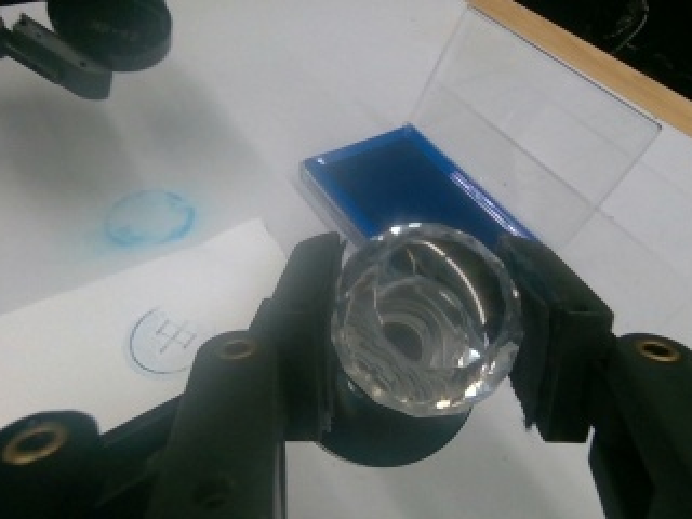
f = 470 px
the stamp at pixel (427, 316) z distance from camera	3.4 inches
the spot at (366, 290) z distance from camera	3.5 inches
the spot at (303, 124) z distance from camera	13.6 inches
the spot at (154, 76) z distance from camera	14.6 inches
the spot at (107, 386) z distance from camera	8.5 inches
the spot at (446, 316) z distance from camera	3.4 inches
